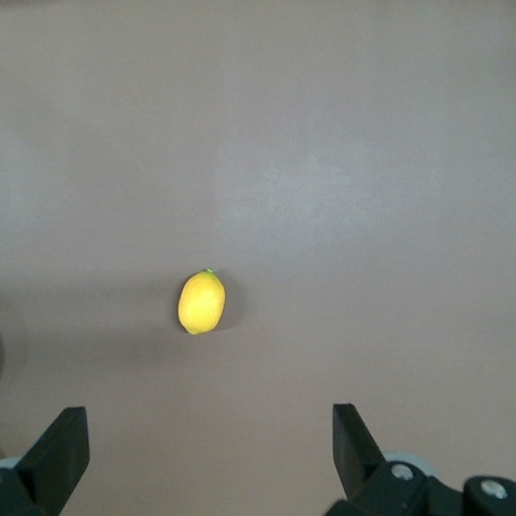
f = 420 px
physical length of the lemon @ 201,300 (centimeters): 8.4
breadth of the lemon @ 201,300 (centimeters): 6.0
